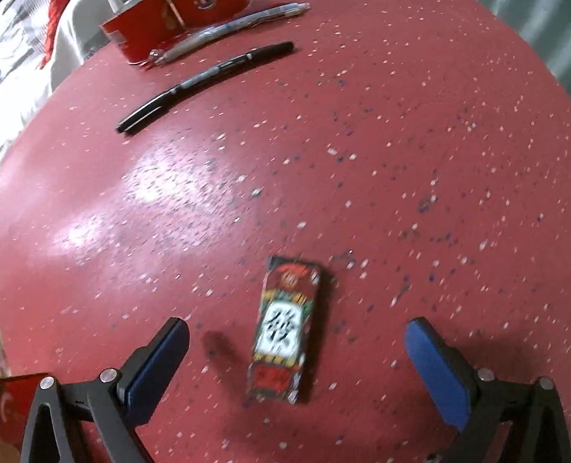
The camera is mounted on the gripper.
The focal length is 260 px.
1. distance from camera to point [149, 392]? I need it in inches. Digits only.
2.6
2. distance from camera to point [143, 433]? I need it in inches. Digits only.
4.1
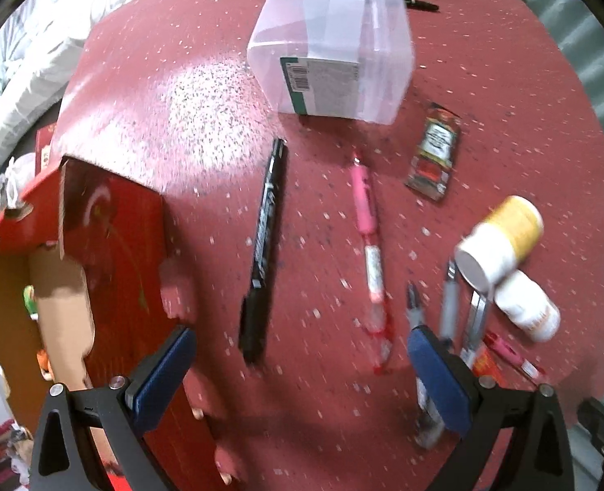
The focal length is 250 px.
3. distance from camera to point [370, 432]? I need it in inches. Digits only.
5.9
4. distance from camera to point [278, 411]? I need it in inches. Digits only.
6.0
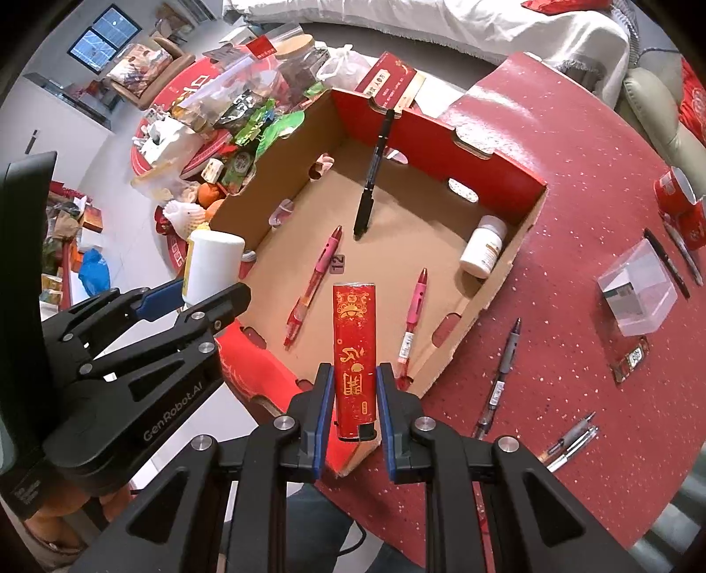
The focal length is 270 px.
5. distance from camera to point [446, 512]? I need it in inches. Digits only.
1.7
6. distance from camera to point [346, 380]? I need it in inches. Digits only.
4.4
